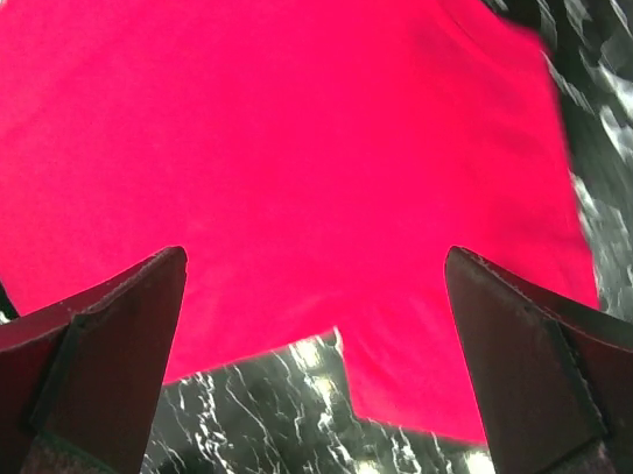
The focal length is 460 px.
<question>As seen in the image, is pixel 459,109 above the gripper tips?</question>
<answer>yes</answer>
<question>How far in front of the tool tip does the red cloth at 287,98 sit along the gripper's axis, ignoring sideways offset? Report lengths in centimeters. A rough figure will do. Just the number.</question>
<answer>22</answer>
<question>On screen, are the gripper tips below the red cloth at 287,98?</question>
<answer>yes</answer>
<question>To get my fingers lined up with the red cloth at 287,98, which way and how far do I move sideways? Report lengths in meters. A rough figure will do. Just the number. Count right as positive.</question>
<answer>-0.02</answer>
